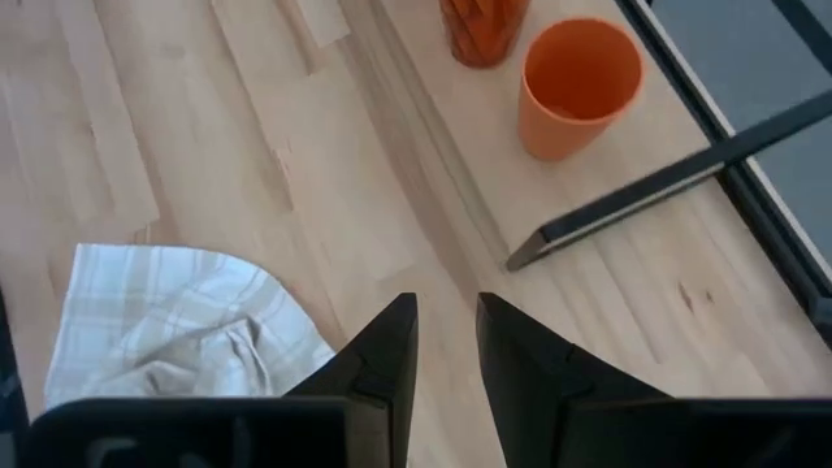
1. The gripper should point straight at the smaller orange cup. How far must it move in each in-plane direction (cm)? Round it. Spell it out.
Right: twelve centimetres, up: six centimetres
